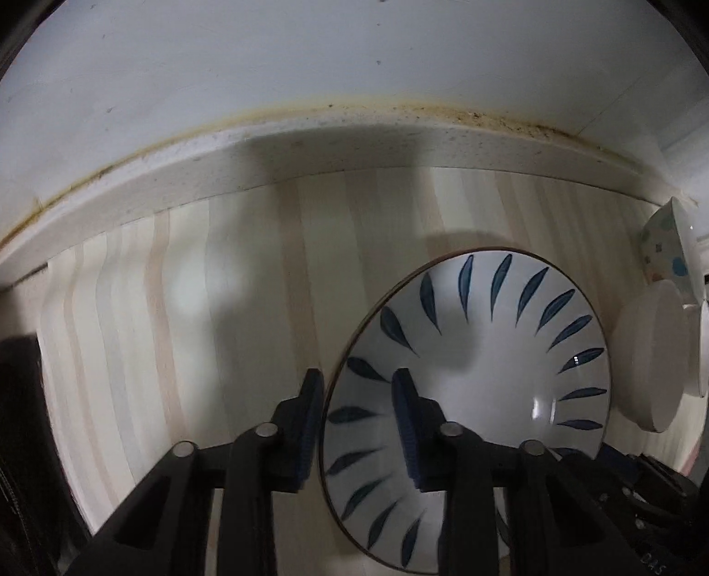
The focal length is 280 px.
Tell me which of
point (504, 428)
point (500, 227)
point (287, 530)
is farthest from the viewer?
point (500, 227)

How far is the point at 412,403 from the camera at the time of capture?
3.48 inches

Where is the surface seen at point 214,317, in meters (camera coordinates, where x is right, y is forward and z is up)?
(-0.078, 0.142, -0.016)

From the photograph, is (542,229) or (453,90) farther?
(542,229)

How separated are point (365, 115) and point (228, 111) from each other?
0.08 metres

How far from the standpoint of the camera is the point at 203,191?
156mm

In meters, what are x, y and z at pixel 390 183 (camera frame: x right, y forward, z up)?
(0.023, 0.172, 0.067)

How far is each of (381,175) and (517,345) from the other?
5.57 inches

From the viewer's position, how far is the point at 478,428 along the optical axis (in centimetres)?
14.2

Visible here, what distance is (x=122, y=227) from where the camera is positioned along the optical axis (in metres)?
0.14

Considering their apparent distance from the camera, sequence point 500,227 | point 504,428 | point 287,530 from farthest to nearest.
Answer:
point 500,227, point 504,428, point 287,530

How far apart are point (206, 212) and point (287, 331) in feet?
0.30

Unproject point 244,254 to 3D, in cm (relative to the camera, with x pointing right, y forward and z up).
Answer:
(-6.3, 15.2, 2.0)

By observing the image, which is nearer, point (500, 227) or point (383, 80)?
point (383, 80)

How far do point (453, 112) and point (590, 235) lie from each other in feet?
0.56

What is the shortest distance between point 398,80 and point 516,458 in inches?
7.73

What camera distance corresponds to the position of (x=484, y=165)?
0.604ft

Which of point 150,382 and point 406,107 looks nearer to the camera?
point 150,382

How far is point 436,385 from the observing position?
0.480 ft

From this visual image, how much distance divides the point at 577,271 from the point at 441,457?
0.21m

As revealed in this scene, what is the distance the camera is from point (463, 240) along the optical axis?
0.17 metres

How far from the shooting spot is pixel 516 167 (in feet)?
0.62

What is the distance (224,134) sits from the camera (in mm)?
140
